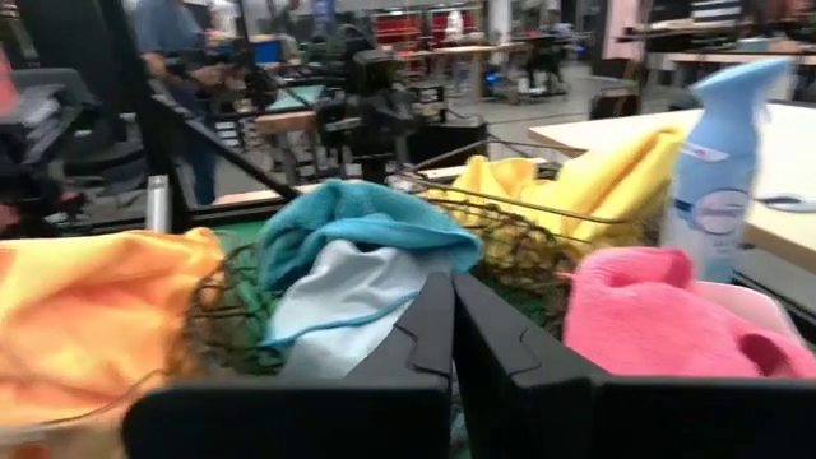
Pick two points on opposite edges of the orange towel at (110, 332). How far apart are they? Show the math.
Physical size ≈ 11.8 cm
Opposite edges: (103, 236), (116, 401)
Size in pixels = √((116 - 103)² + (401 - 236)²) = 166 px
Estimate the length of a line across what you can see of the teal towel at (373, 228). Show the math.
Physical size ≈ 17.9 cm
Opposite edges: (259, 240), (452, 220)
Size in pixels = √((452 - 259)² + (240 - 220)²) = 194 px
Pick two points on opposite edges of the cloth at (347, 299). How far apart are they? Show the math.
Physical size ≈ 12.7 cm
Opposite edges: (284, 365), (396, 249)
Size in pixels = √((396 - 284)² + (365 - 249)²) = 161 px
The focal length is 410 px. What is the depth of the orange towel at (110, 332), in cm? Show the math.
Distance from the camera = focal length × physical size / size in pixels = 410 × 11.8 / 166 = 29.1 cm
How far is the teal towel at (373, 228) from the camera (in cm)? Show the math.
Distance from the camera = focal length × physical size / size in pixels = 410 × 17.9 / 194 = 37.8 cm
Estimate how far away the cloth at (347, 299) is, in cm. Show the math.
Distance from the camera = focal length × physical size / size in pixels = 410 × 12.7 / 161 = 32.3 cm
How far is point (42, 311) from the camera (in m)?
0.255
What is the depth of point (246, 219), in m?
0.781
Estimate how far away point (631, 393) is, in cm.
3.5
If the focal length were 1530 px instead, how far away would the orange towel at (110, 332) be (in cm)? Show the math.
Distance from the camera = focal length × physical size / size in pixels = 1530 × 11.8 / 166 = 108.8 cm
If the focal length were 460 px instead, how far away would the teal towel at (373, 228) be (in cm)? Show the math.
Distance from the camera = focal length × physical size / size in pixels = 460 × 17.9 / 194 = 42.4 cm
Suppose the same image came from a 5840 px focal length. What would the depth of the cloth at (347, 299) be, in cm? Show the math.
Distance from the camera = focal length × physical size / size in pixels = 5840 × 12.7 / 161 = 460.7 cm
